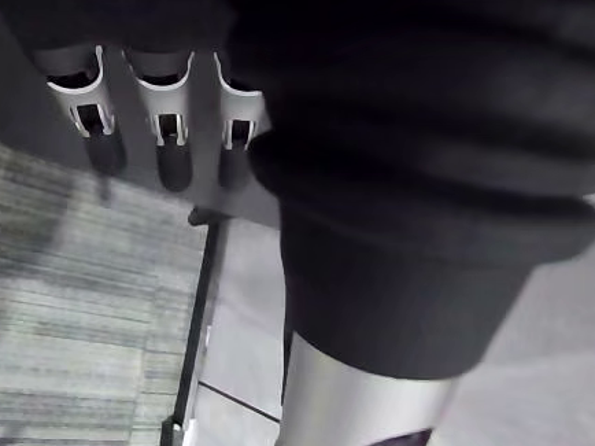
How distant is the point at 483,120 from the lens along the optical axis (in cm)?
4.9

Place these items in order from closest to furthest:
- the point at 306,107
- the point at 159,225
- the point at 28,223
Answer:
the point at 306,107, the point at 28,223, the point at 159,225

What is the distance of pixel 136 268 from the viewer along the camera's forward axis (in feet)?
2.17

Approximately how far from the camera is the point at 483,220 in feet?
0.18

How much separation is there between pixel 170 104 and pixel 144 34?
0.06 metres

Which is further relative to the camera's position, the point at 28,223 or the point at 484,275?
the point at 28,223

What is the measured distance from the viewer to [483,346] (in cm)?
7.5

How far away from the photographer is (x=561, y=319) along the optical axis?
0.27 metres

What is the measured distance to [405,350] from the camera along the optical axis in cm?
6.7

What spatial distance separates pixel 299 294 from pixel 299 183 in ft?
0.07

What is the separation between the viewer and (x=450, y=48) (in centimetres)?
4.7

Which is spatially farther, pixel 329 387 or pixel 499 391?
pixel 499 391

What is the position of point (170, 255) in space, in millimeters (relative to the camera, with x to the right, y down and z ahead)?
(-220, 56, 702)

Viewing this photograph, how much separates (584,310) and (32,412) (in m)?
0.66

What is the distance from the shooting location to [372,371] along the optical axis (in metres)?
0.07

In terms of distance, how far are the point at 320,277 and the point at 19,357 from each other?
0.65 meters

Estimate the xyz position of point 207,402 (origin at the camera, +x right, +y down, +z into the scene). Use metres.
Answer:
(-0.130, 0.261, 0.582)

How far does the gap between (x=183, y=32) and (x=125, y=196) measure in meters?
0.65

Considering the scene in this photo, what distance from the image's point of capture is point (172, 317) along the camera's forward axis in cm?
69.1

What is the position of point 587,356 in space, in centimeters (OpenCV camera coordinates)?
(16.3, 7.6, 24.9)

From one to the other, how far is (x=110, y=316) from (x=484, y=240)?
0.67 metres

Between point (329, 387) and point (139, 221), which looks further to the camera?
point (139, 221)

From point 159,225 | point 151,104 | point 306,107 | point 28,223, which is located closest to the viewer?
point 306,107
